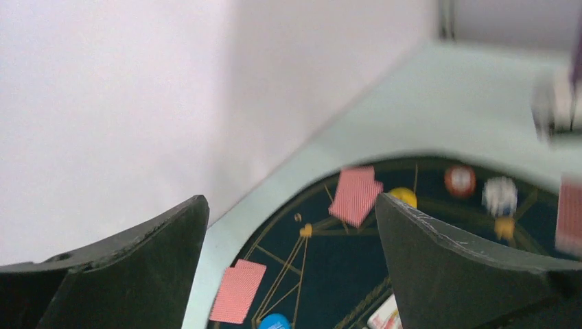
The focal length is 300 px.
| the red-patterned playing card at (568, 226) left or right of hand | Right |
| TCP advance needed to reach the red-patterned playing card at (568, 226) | 3.7 inches |
